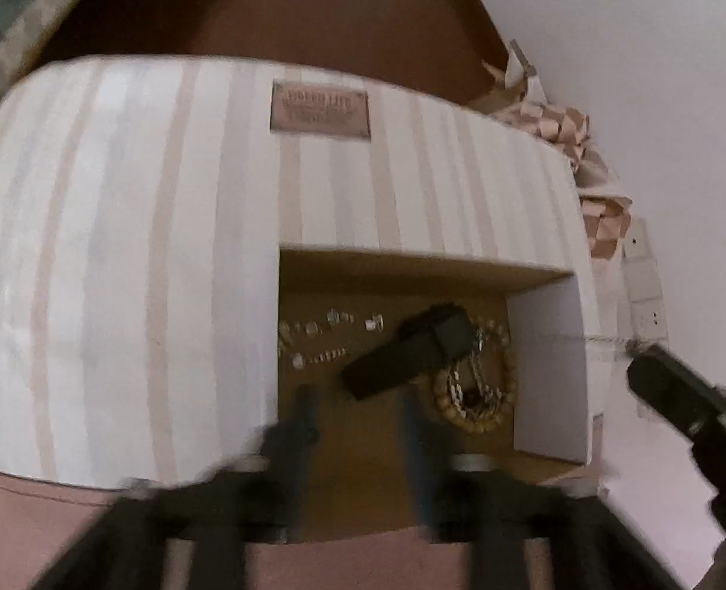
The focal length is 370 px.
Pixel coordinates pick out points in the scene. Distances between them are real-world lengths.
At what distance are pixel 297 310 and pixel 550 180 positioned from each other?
0.896 ft

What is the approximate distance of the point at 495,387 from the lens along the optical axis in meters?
0.235

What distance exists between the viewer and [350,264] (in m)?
0.162

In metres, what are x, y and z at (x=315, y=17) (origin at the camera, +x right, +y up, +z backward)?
(-0.138, 0.834, -0.852)

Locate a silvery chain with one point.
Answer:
(471,371)

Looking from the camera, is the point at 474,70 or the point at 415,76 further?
the point at 474,70

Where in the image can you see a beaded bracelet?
(476, 400)

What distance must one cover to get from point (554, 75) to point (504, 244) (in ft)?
3.013

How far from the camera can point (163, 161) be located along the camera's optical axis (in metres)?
0.199

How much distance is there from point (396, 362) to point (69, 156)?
25.3cm

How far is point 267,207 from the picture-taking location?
216mm

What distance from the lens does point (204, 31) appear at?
729 mm

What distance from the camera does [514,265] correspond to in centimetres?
17.8

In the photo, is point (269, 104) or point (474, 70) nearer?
point (269, 104)

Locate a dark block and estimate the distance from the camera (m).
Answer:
(405,353), 0.175 m

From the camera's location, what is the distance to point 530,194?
29.5cm

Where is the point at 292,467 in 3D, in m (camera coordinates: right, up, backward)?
(-0.018, -0.045, -0.086)

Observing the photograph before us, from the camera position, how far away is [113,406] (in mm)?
162

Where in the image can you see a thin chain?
(607, 340)

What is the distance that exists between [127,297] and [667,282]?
0.866 meters

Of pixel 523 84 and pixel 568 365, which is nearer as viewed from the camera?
pixel 568 365
